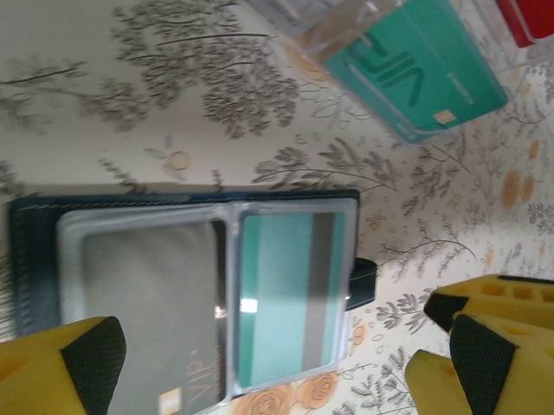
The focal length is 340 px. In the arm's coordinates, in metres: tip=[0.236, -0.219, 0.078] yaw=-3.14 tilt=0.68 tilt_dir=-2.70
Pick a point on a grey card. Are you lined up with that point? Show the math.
Grey card: at (143, 294)
Going straight down, the gripper lands at: (205, 273)
Gap right in the picture ≈ -0.024 m
Gap up in the picture ≈ -0.003 m
Picture right, in the arm's axes = (cos(yaw), sin(yaw)) = (cos(-3.14), sin(-3.14)) = (-1.000, -0.002)
Picture up, in the arm's axes = (-sin(yaw), cos(yaw)) = (0.002, -1.000)
Move = gap right × picture right + gap up × picture up = -0.024 × (-1.000, -0.002) + (-0.003) × (0.002, -1.000) = (0.024, 0.003) m
New position = tip + move = (0.236, -0.219) + (0.024, 0.003) = (0.260, -0.216) m
Length of the move = √(0.024² + 0.003²) = 0.024 m
Lined up (within 0.02 m)? 0.024 ≥ 0.02, so no
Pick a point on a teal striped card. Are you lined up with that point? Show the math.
Teal striped card: at (281, 294)
Going straight down, the gripper lands at: (205, 273)
Gap right in the picture ≈ 0.038 m
Gap up in the picture ≈ -0.019 m
Picture right, in the arm's axes = (cos(yaw), sin(yaw)) = (cos(-3.14), sin(-3.14)) = (-1.000, -0.002)
Picture up, in the arm's axes = (-sin(yaw), cos(yaw)) = (0.002, -1.000)
Move = gap right × picture right + gap up × picture up = 0.038 × (-1.000, -0.002) + (-0.019) × (0.002, -1.000) = (-0.038, 0.019) m
New position = tip + move = (0.236, -0.219) + (-0.038, 0.019) = (0.198, -0.200) m
Length of the move = √((-0.038)² + 0.019²) = 0.042 m
Lined up (within 0.02 m)? 0.042 ≥ 0.02, so no
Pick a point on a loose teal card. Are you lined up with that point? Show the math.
Loose teal card: at (415, 78)
Going straight down, the gripper lands at: (205, 273)
Gap right in the picture ≈ 0.098 m
Gap up in the picture ≈ 0.082 m
Picture right, in the arm's axes = (cos(yaw), sin(yaw)) = (cos(-3.14), sin(-3.14)) = (-1.000, -0.002)
Picture up, in the arm's axes = (-sin(yaw), cos(yaw)) = (0.002, -1.000)
Move = gap right × picture right + gap up × picture up = 0.098 × (-1.000, -0.002) + 0.082 × (0.002, -1.000) = (-0.098, -0.082) m
New position = tip + move = (0.236, -0.219) + (-0.098, -0.082) = (0.138, -0.301) m
Length of the move = √((-0.098)² + (-0.082)²) = 0.128 m
Lined up (within 0.02 m)? 0.128 ≥ 0.02, so no
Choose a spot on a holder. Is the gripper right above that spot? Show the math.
Holder: at (30, 259)
Going straight down, the gripper lands at: (205, 273)
Gap right in the picture ≈ -0.057 m
Gap up in the picture ≈ 0.016 m
Picture right, in the arm's axes = (cos(yaw), sin(yaw)) = (cos(-3.14), sin(-3.14)) = (-1.000, -0.002)
Picture up, in the arm's axes = (-sin(yaw), cos(yaw)) = (0.002, -1.000)
Move = gap right × picture right + gap up × picture up = -0.057 × (-1.000, -0.002) + 0.016 × (0.002, -1.000) = (0.057, -0.016) m
New position = tip + move = (0.236, -0.219) + (0.057, -0.016) = (0.293, -0.235) m
Length of the move = √(0.057² + (-0.016)²) = 0.059 m
Lined up (within 0.02 m)? 0.059 ≥ 0.02, so no
